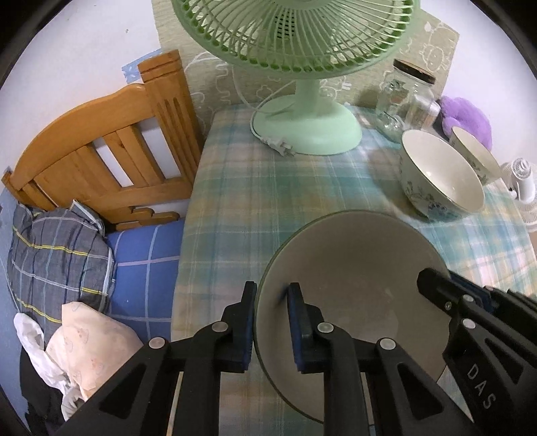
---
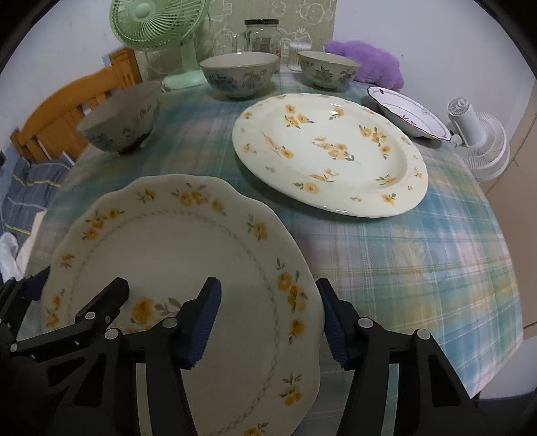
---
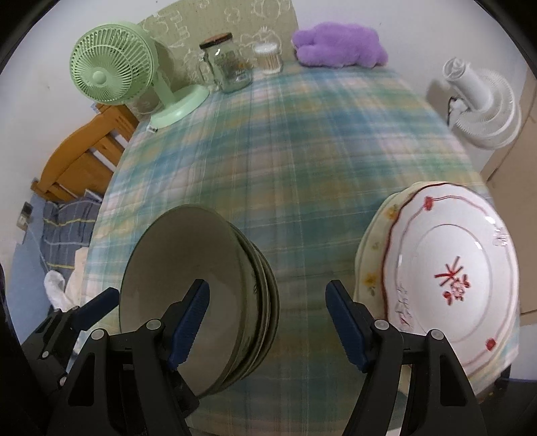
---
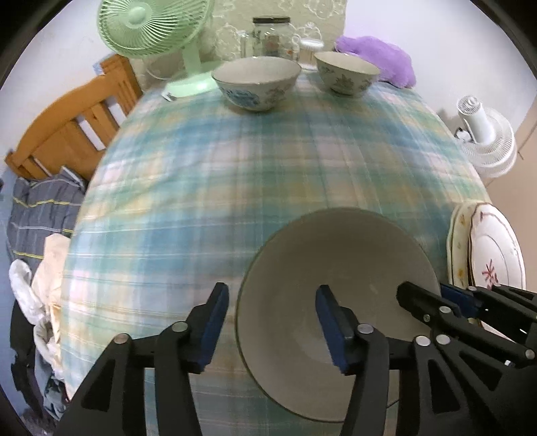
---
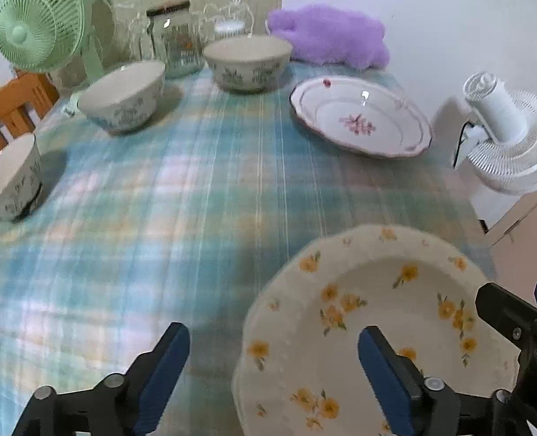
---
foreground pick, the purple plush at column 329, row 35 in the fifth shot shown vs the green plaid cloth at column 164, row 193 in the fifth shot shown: the green plaid cloth
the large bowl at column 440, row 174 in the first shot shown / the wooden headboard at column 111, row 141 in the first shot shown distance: 613 mm
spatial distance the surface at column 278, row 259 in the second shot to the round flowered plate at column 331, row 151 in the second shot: 148 mm
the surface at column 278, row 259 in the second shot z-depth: 115 mm
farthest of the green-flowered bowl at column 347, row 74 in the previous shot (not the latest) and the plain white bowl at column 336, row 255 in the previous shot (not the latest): the green-flowered bowl
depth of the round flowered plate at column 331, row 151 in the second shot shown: 204 mm
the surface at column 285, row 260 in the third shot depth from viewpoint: 203 mm
